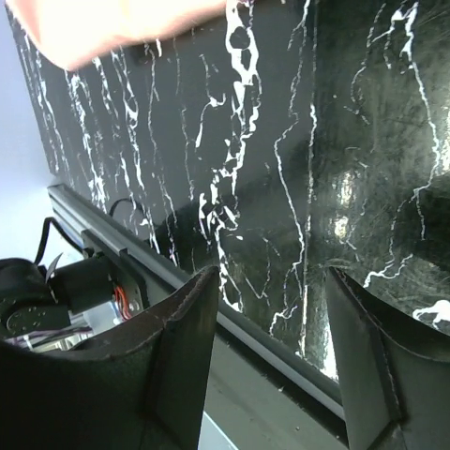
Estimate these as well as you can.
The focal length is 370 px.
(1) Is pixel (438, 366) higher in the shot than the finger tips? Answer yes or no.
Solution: No.
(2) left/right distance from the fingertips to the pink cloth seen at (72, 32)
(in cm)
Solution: Left 14 cm.
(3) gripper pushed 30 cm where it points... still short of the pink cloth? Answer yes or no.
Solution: No.
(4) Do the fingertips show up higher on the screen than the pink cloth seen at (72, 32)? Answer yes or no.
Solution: No.
